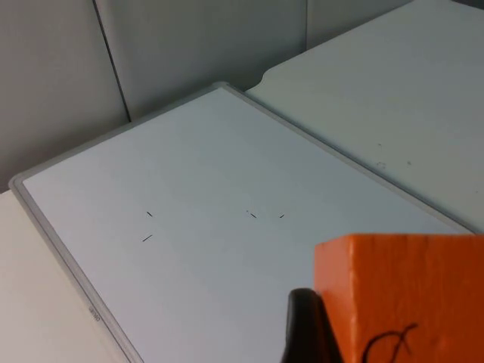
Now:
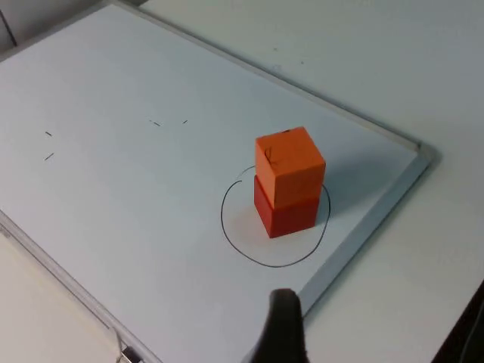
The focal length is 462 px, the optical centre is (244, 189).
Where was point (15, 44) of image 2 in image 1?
[129, 120]
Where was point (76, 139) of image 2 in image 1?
[174, 223]
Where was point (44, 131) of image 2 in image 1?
[146, 212]
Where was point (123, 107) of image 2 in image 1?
[222, 194]
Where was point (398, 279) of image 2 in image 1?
out of view
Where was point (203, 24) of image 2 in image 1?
[306, 113]
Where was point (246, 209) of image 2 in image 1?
hidden
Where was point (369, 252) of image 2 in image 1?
out of view
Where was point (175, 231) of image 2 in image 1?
[262, 341]
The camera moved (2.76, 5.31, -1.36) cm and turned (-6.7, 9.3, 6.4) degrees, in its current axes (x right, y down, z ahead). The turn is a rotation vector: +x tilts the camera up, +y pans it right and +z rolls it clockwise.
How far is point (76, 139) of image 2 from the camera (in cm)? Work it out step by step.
Match in image 1: (174, 223)
Lens distortion: small
Corrected for the turn = (174, 223) rotated by (6.7, -9.3, -6.4) degrees = (96, 181)
Parallax in y = 181 - 139 = 42 px
Pixels from centre = 181 - 189 = -8 px
Depth = (focal length × move down - pixels from centre × move ahead) / parallax = (462 × 5.31 - (-8) × (-1.36)) / 42 = (2453.22 - 10.88) / 42 = 2442.34 / 42 = 58.2 cm
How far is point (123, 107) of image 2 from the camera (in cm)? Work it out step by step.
Match in image 1: (222, 194)
Lens distortion: small
Corrected for the turn = (222, 194) rotated by (6.7, -9.3, -6.4) degrees = (143, 146)
Parallax in y = 146 - 107 = 39 px
Pixels from centre = 146 - 189 = -43 px
Depth = (focal length × move down - pixels from centre × move ahead) / parallax = (462 × 5.31 - (-43) × (-1.36)) / 39 = (2453.22 - 58.48) / 39 = 2394.74 / 39 = 61.4 cm
